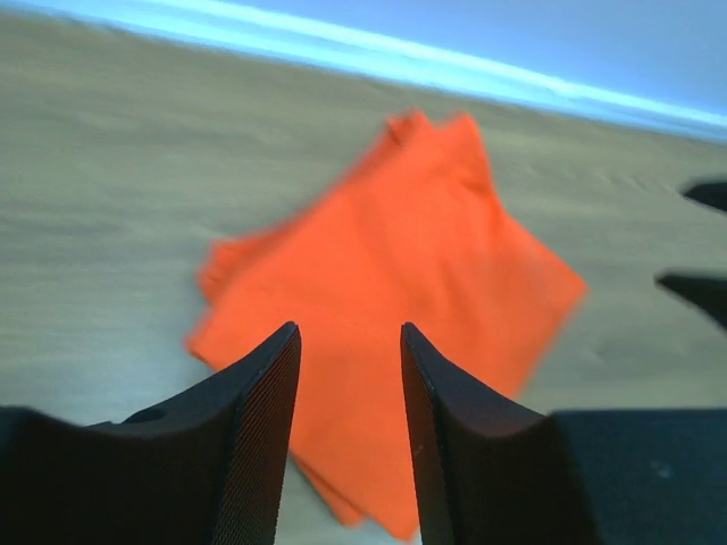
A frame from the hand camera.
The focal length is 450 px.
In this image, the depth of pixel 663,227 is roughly 45.8 centimetres.
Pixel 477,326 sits 31.1 centimetres from the camera.
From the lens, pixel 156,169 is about 30.0 centimetres away.
